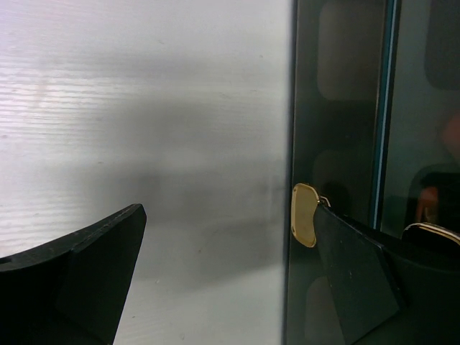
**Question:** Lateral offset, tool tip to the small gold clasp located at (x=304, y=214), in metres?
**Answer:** It comes to 0.049 m to the right.

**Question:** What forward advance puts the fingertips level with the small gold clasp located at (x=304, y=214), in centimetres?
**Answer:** 1.6 cm forward.

